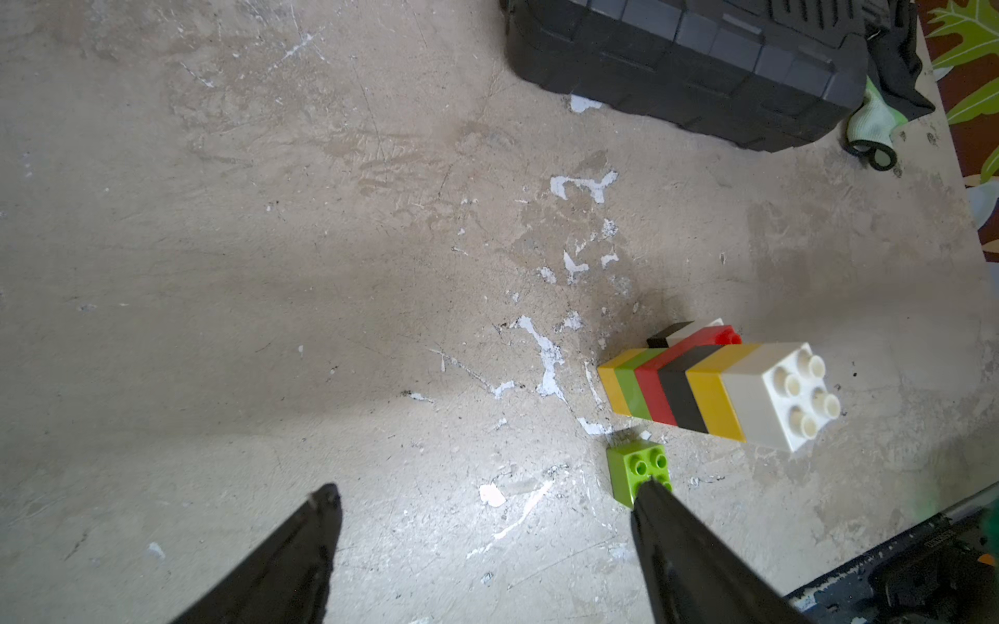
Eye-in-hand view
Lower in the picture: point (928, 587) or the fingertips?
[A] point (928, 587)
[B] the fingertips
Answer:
A
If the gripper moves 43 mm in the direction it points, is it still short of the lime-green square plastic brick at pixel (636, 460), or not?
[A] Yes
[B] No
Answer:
A
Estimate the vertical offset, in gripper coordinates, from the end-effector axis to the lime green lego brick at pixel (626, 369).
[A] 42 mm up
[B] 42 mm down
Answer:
B
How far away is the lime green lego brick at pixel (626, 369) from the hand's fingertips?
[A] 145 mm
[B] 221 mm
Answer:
A
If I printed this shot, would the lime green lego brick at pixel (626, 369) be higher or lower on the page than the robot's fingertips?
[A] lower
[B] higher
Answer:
B
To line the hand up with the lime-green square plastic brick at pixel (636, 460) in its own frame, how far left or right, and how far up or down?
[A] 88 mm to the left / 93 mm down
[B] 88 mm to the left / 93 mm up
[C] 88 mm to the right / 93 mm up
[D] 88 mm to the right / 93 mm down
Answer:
D
